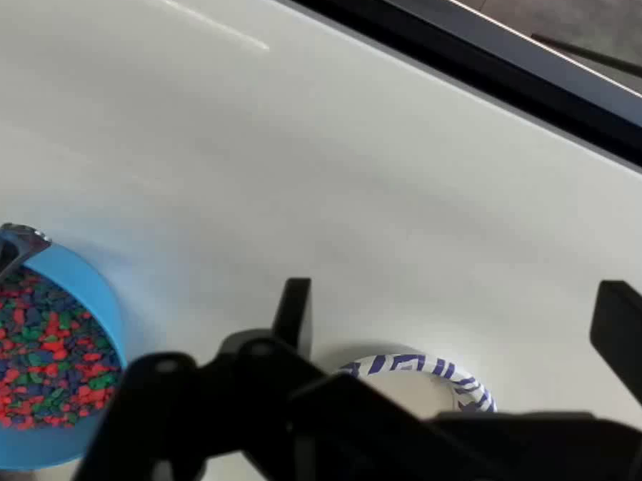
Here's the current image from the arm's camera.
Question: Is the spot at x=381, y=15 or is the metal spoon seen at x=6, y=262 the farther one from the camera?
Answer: The more distant is the spot at x=381, y=15.

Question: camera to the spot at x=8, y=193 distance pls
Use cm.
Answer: The depth is 34.6 cm.

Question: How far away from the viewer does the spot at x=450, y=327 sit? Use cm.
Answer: It's 37.8 cm away.

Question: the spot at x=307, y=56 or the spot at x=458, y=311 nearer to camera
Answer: That would be the spot at x=307, y=56.

